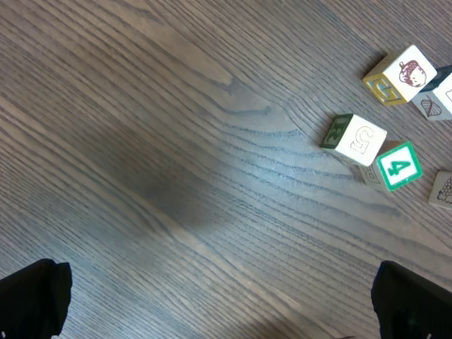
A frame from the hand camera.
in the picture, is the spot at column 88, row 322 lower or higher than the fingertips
lower

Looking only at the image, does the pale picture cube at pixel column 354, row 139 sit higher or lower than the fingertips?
higher

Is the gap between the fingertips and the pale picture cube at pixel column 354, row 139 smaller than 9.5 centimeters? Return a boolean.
false

